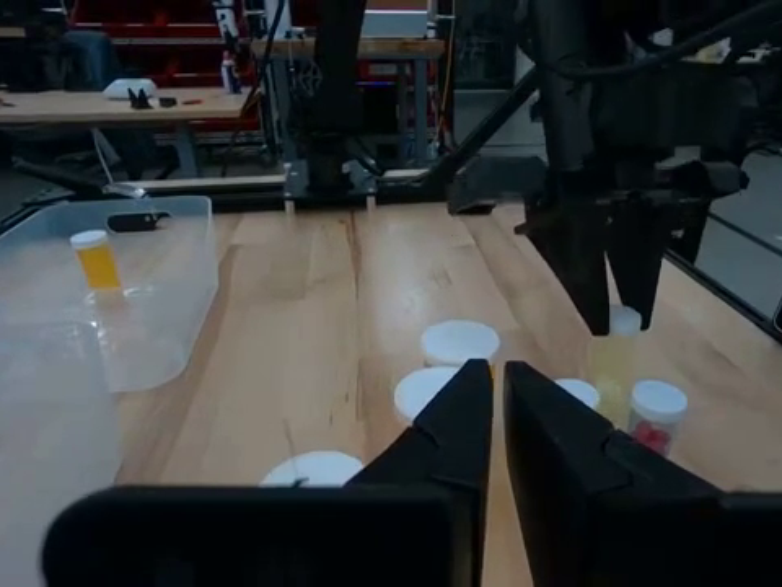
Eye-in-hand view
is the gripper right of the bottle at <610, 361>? no
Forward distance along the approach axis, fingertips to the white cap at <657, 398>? 13.6 cm
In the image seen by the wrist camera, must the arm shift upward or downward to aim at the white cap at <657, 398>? down
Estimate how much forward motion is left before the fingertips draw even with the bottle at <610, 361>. 18.8 cm
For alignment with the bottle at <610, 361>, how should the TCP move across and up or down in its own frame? right: 8.1 cm / down: 8.8 cm
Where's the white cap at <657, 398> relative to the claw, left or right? right
